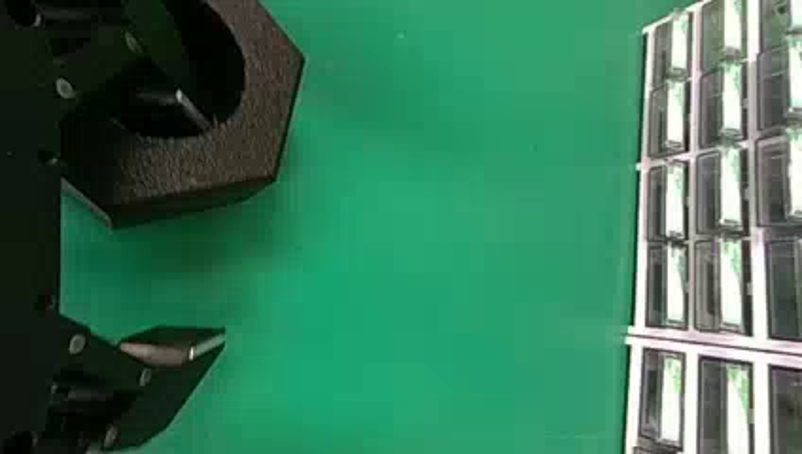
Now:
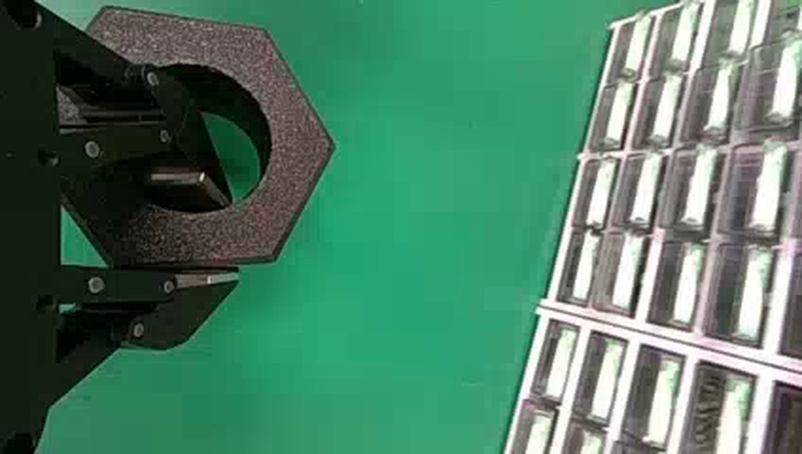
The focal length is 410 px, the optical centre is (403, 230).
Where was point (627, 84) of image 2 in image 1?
[677, 83]
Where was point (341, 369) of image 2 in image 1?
[426, 436]
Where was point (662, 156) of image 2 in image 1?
[741, 149]
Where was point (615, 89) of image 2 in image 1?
[665, 90]
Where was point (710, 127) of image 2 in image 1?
[793, 109]
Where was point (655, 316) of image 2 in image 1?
[778, 330]
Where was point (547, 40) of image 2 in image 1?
[583, 53]
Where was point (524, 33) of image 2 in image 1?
[560, 49]
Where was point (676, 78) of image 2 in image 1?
[734, 67]
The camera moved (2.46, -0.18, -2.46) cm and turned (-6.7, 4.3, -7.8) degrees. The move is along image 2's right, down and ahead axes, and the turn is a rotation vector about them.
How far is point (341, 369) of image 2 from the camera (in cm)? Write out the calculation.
Same point in image 1: (426, 436)
Lens distortion: small
With the camera's turn undone = (426, 436) rotated by (6.7, -4.3, 7.8) degrees = (371, 378)
Disparity in x = 371 − 341 = 30 px
Pixels from centre = 371 − 403 = -32 px
Depth = (focal length × move right − pixels from centre × move ahead) ÷ disparity = (410 × 2.46 − (-32) × (-2.46)) ÷ 30 = (1008.6 − 78.72) ÷ 30 = 929.88 ÷ 30 = 31.0 cm
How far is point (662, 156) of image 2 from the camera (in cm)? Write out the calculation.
Same point in image 1: (741, 149)
Lens distortion: small
With the camera's turn undone = (741, 149) rotated by (6.7, -4.3, 7.8) degrees = (710, 148)
Disparity in x = 710 − 662 = 48 px
Pixels from centre = 710 − 403 = 307 px
Depth = (focal length × move right − pixels from centre × move ahead) ÷ disparity = (410 × 2.46 − 307 × (-2.46)) ÷ 48 = (1008.6 − (-755.22)) ÷ 48 = 1763.82 ÷ 48 = 36.7 cm
